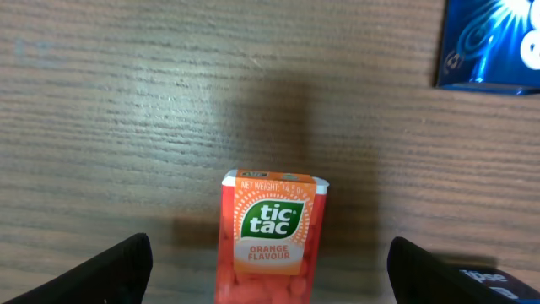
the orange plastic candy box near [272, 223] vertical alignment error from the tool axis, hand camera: Up by 16 mm.
